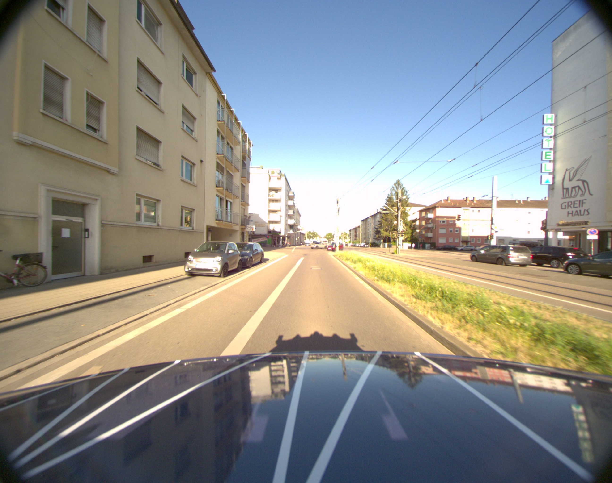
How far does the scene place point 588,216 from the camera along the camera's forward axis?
21.0 metres

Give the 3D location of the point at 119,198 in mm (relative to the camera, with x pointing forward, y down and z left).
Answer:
(9062, -1893, 7903)

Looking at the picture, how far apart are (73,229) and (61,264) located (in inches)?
55.8

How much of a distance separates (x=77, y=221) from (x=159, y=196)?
13.4 feet

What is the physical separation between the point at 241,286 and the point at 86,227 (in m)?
6.02

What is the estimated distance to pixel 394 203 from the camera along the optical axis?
2565 inches

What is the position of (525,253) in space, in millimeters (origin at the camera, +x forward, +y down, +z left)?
(15156, 710, -15404)

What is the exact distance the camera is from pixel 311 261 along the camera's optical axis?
1624cm

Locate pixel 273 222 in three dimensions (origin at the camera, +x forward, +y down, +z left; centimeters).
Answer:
(5617, -561, 874)

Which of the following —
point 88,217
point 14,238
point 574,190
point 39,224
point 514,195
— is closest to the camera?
point 14,238

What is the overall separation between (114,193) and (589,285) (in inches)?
727

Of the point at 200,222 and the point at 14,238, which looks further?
the point at 200,222

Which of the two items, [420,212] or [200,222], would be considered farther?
[420,212]

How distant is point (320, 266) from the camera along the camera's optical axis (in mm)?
12322

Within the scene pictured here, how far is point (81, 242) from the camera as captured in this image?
25.5 ft

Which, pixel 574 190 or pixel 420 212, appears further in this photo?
pixel 420 212

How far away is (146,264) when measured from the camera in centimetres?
1076

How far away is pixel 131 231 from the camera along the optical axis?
9653mm

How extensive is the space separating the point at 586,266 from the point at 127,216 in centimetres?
2252

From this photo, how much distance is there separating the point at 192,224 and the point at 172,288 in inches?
331

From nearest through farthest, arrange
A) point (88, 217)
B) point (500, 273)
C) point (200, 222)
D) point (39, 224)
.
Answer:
point (39, 224) → point (88, 217) → point (500, 273) → point (200, 222)

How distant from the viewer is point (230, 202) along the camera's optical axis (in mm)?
21919

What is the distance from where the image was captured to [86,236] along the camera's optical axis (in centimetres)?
781
